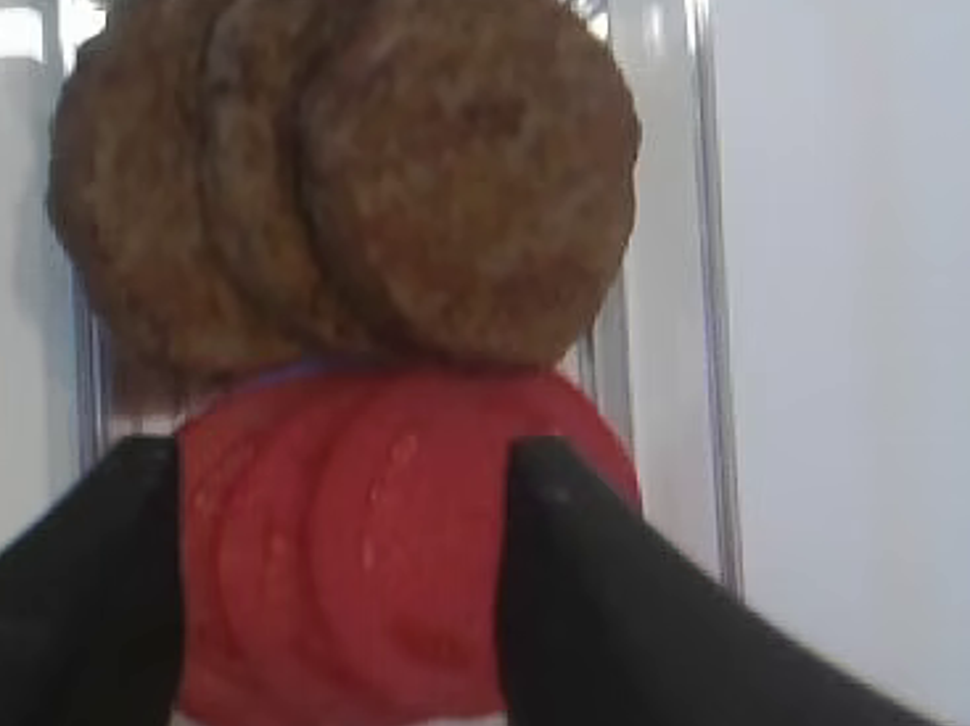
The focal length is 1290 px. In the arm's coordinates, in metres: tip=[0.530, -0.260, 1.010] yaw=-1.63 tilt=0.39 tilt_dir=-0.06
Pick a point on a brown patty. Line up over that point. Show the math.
Brown patty: pixel (469, 130)
Going straight down, the gripper lands at: (339, 392)
Offset right in the image ~ 0.026 m
Offset up in the image ~ 0.056 m
Image right, in the arm's axes = (cos(yaw), sin(yaw)) = (cos(-1.63), sin(-1.63)) = (-0.059, -0.998)
Image up, in the arm's axes = (-sin(yaw), cos(yaw)) = (0.998, -0.059)
Move = offset right * image right + offset up * image up = 0.026 * (-0.059, -0.998) + 0.056 * (0.998, -0.059) = (0.054, -0.029) m
Target = tip + move = (0.530, -0.260) + (0.054, -0.029) = (0.584, -0.289) m
Distance to move = sqrt(0.054**2 + (-0.029)**2) = 0.061 m
Lined up before the move (within 0.02 m)? 0.061 >= 0.02, so no
